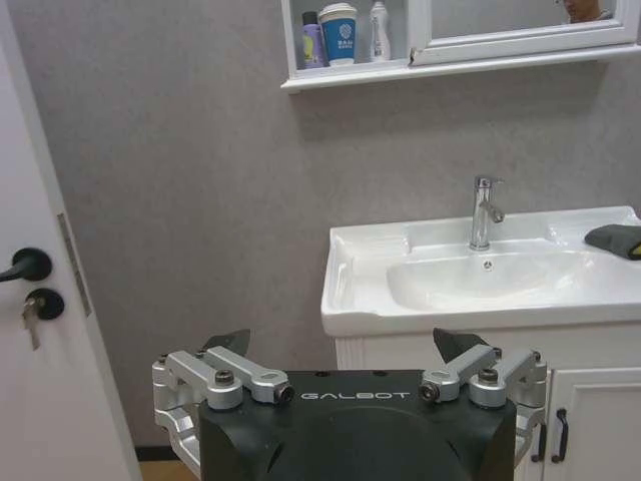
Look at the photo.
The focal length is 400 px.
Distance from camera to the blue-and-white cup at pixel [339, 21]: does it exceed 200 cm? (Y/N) N.
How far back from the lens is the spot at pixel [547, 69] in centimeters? 97.5
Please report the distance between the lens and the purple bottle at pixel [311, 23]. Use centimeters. 89.5
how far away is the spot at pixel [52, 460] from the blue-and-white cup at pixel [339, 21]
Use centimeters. 103.9
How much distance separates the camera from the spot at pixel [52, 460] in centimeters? 69.2
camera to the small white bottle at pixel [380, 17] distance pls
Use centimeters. 90.2
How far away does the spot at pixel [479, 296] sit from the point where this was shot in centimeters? 100.1
